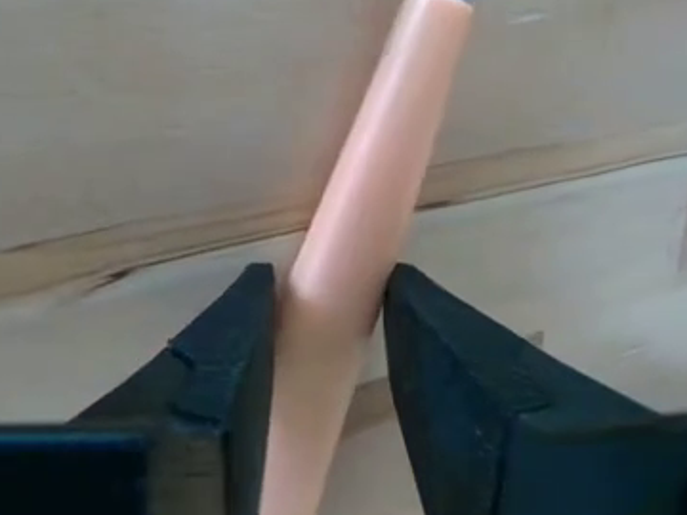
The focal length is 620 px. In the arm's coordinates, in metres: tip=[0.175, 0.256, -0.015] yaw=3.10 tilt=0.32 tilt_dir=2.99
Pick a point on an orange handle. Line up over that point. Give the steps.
Orange handle: pixel (361, 220)
Going straight down, the gripper lands at: (329, 292)
Gap right in the picture ≈ 0.002 m
Gap up in the picture ≈ 0.017 m
Picture right, in the arm's axes = (cos(yaw), sin(yaw)) = (cos(3.10), sin(3.10)) = (-0.999, 0.042)
Picture up, in the arm's axes = (-sin(yaw), cos(yaw)) = (-0.042, -0.999)
Move = gap right × picture right + gap up × picture up = 0.002 × (-0.999, 0.042) + 0.017 × (-0.042, -0.999) = (-0.003, -0.017) m
New position = tip + move = (0.175, 0.256) + (-0.003, -0.017) = (0.172, 0.239) m
Length of the move = √((-0.003)² + (-0.017)²) = 0.017 m
Lined up to begin with (within 0.02 m)? 0.017 < 0.02, so yes
